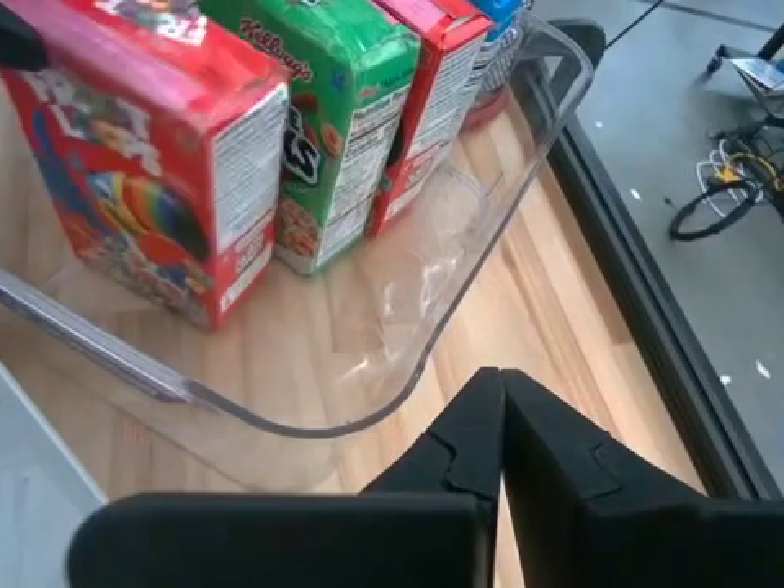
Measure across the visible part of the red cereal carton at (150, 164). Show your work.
Physical size ≈ 8.2 cm
Edge pixels: (38, 164), (278, 164)
Size in pixels = 278 - 38 = 240 px
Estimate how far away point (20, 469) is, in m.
0.186
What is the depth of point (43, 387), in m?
0.204
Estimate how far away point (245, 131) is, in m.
0.157
